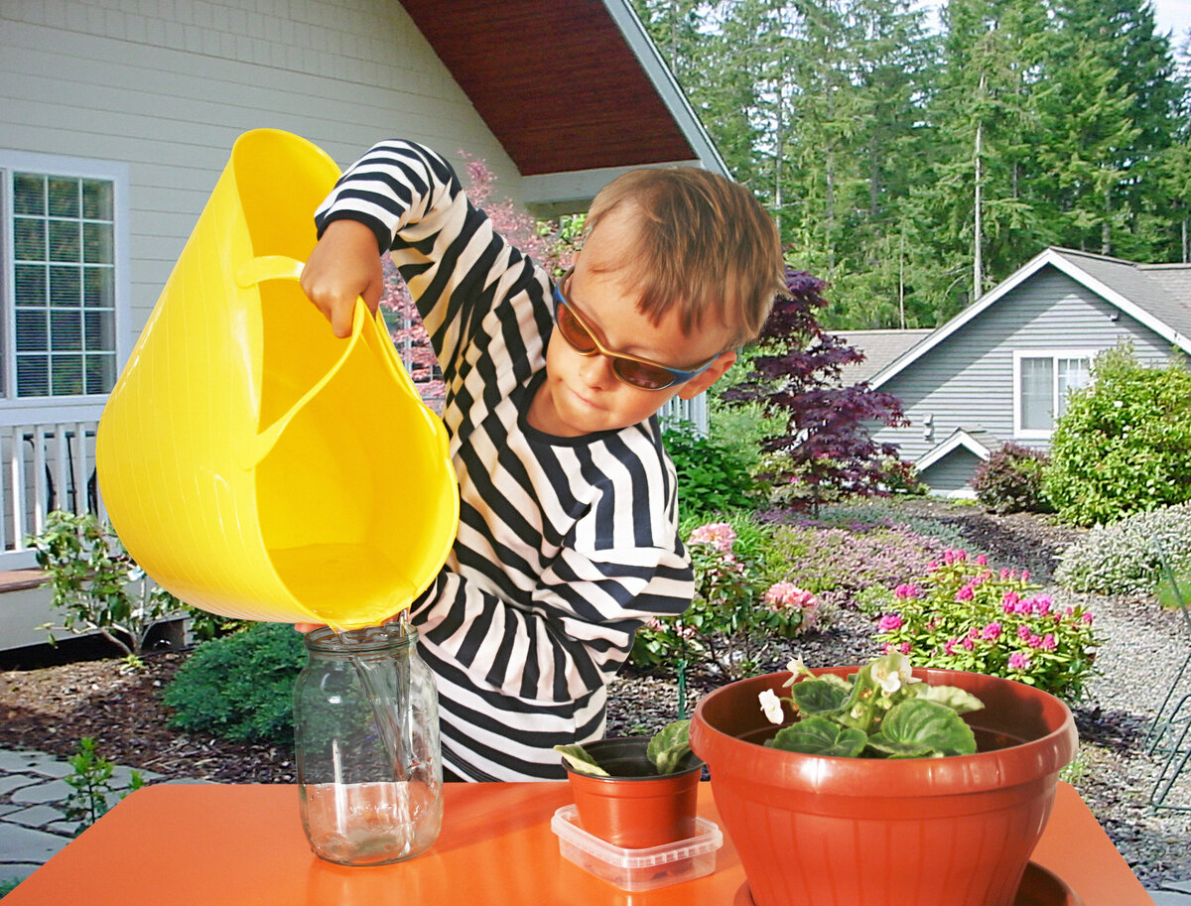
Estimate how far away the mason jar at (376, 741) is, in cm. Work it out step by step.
Opposite edges: (360, 629), (375, 865)
Physical size ≈ 19.5 cm
Size in the image = √((375 − 360)² + (865 − 629)²) = 236 px
Focal length ≈ 1120 px
Distance = focal length × physical size ÷ size in the image = 1120 × 19.5 ÷ 236 = 92.5 cm
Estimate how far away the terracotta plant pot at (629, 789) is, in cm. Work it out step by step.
Opposite edges: (561, 762), (703, 762)
Physical size ≈ 10.8 cm
Size in the image = 703 − 561 = 142 px
Distance = focal length × physical size ÷ size in the image = 1120 × 10.8 ÷ 142 = 85.2 cm
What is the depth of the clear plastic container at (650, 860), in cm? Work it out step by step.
Opposite edges: (550, 826), (723, 844)
Physical size ≈ 13.2 cm
Size in the image = √((723 − 550)² + (844 − 826)²) = 174 px
Distance = focal length × physical size ÷ size in the image = 1120 × 13.2 ÷ 174 = 85.0 cm
